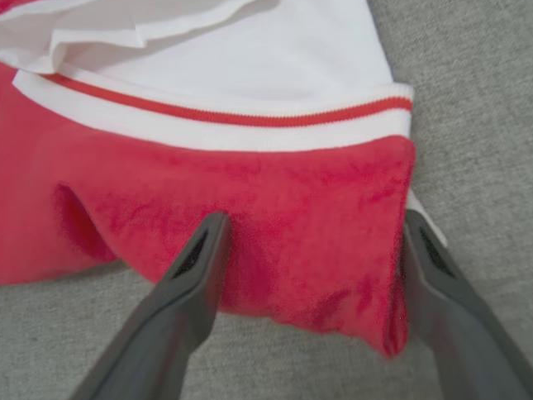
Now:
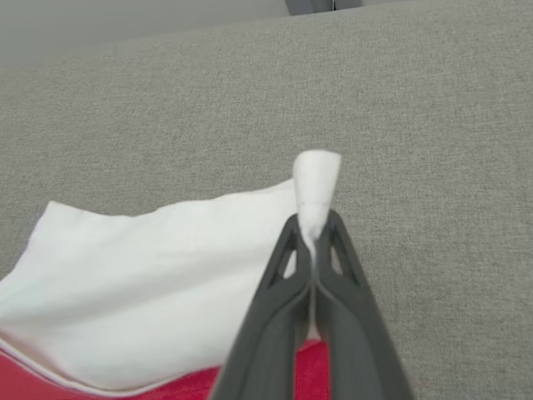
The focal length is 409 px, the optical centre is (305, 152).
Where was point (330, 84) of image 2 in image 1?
out of view
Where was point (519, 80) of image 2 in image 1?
out of view
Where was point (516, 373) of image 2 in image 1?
out of view
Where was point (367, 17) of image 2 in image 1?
out of view
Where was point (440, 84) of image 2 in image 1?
out of view
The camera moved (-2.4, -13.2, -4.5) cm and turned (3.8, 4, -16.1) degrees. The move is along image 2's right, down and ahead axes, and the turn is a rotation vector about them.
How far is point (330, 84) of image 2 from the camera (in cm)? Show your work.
Same point in image 1: out of view, so can't triangulate
Depth ≈ 28.6 cm
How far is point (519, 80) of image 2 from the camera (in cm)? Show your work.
Same point in image 1: out of view, so can't triangulate
Depth ≈ 25.3 cm
